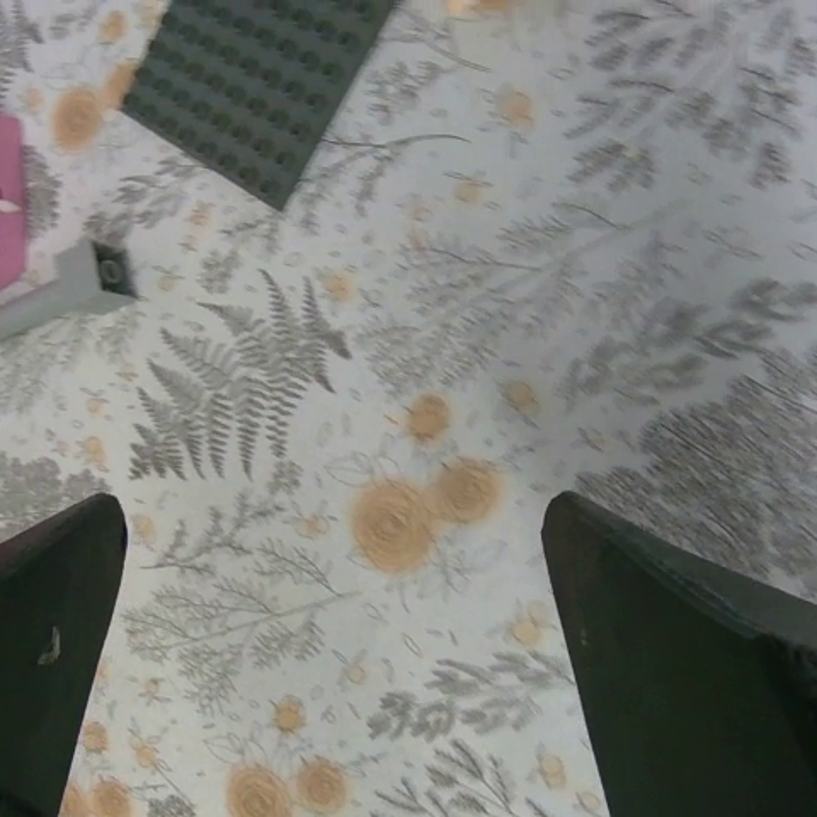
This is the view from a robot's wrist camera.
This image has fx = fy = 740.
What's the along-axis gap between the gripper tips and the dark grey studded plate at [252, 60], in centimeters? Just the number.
30.6

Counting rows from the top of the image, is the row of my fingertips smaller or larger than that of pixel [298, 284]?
larger

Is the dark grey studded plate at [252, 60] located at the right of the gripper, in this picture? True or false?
false

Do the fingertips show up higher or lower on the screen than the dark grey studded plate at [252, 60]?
lower

